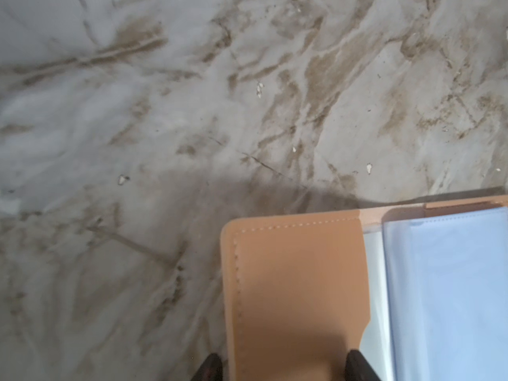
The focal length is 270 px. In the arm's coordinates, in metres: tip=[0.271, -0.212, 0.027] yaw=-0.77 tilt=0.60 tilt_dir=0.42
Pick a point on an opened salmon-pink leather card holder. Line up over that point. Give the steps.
Opened salmon-pink leather card holder: pixel (299, 277)
Where the gripper would land: (283, 364)
Gap right in the picture ≈ 0.007 m
Gap up in the picture ≈ 0.029 m
Picture right, in the arm's axes = (cos(yaw), sin(yaw)) = (cos(-0.77), sin(-0.77)) = (0.718, -0.696)
Picture up, in the arm's axes = (-sin(yaw), cos(yaw)) = (0.696, 0.718)
Move = gap right · picture right + gap up · picture up = 0.007 · (0.718, -0.696) + 0.029 · (0.696, 0.718) = (0.025, 0.016) m
Target = tip + move = (0.271, -0.212) + (0.025, 0.016) = (0.296, -0.196) m
Length of the move = √(0.025² + 0.016²) = 0.030 m
Lined up already (within 0.02 m)? 0.030 ≥ 0.02, so no
